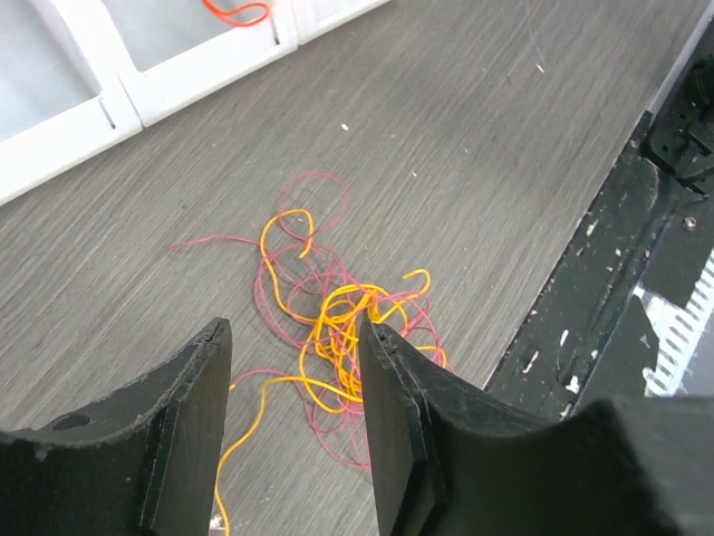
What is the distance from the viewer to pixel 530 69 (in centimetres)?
41.7

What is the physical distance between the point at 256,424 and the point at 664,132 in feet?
1.341

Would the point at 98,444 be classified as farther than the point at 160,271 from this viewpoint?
No

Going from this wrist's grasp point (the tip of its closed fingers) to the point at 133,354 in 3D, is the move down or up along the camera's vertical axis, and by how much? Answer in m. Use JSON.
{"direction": "down", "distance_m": 0.034}

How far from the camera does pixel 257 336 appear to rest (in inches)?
12.05

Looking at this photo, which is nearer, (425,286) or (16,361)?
(16,361)

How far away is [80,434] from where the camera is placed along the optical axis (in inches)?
2.37

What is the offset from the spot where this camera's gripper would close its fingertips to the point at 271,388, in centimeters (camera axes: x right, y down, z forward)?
(-3.7, 5.7, 15.4)

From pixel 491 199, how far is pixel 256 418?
23.5 centimetres

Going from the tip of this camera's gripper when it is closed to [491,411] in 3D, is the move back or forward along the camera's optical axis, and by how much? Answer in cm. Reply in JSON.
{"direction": "back", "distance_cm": 6.9}

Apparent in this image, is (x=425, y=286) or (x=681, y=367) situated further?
(x=681, y=367)

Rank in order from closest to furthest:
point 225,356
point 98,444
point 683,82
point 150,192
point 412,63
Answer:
point 98,444 → point 225,356 → point 150,192 → point 412,63 → point 683,82

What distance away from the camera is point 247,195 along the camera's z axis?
0.324 m

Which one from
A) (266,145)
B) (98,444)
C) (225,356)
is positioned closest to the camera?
(98,444)

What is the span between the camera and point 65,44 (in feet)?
0.901

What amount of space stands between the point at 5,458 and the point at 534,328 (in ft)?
1.198

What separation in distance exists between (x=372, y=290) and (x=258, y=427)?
0.115 metres

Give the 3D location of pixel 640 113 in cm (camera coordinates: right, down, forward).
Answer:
(24.5, -13.4, 44.1)

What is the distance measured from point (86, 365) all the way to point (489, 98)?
354 millimetres

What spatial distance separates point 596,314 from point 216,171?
300mm

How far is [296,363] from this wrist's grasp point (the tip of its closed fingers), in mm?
169

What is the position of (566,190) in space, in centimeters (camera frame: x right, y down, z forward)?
(16.5, -6.2, 40.0)

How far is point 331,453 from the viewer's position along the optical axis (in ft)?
0.995

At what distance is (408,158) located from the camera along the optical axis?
36.6cm

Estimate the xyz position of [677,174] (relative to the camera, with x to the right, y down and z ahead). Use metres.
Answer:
(0.267, -0.078, 0.427)

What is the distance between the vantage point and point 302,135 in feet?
1.133

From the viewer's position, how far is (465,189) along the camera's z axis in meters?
0.374
